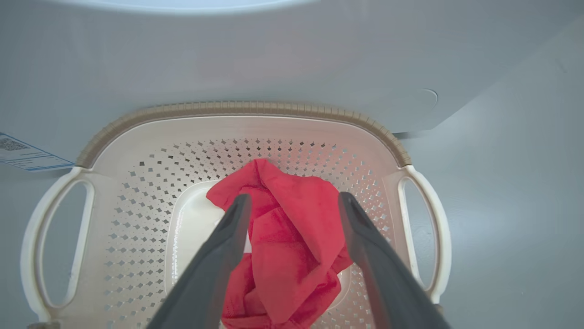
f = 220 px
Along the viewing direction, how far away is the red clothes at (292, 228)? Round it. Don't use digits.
seven inches
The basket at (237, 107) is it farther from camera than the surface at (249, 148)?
no
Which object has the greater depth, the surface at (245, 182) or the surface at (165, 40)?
the surface at (245, 182)
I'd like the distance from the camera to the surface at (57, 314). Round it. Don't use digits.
six inches
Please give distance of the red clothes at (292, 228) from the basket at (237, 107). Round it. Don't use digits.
four inches
